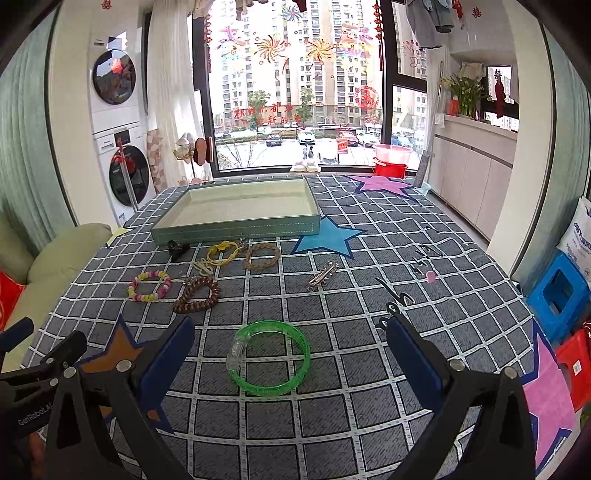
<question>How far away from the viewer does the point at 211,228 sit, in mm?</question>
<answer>345</answer>
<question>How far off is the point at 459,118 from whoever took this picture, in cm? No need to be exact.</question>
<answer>123</answer>
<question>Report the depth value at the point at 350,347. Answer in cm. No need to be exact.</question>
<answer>20</answer>
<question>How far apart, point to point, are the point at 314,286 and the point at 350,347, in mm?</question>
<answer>88</answer>
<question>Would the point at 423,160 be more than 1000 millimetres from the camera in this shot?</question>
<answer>Yes.</answer>
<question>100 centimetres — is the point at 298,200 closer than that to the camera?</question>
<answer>Yes.</answer>
